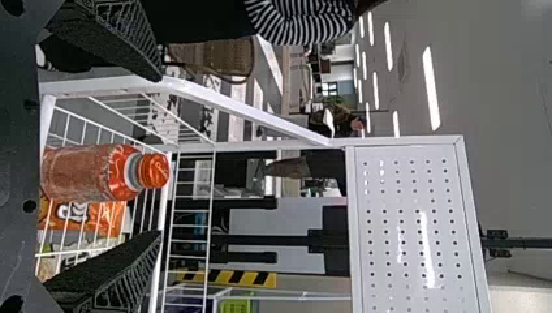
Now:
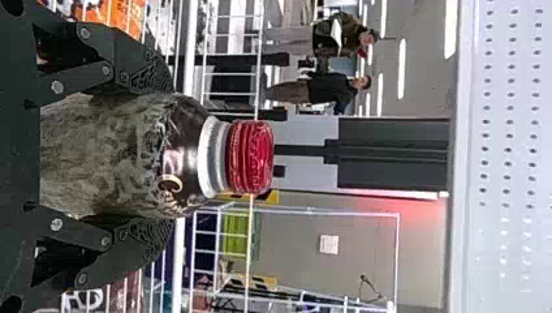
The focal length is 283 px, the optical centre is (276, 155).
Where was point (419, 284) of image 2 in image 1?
out of view
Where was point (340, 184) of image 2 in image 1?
[328, 272]
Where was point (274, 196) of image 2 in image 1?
[270, 281]
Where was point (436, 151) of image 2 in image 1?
hidden
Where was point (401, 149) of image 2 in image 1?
hidden
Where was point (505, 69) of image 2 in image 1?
[380, 223]
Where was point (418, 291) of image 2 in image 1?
out of view
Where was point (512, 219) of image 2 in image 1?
out of view
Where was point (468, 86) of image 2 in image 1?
[355, 236]
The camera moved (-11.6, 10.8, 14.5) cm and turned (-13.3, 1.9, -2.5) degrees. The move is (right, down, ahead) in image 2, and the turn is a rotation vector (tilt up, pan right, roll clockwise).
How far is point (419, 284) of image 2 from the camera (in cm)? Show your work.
Match in image 1: out of view, so can't triangulate
Depth: about 186.3 cm
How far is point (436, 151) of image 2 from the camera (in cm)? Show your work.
Match in image 1: hidden, so can't triangulate
Depth: about 117.6 cm
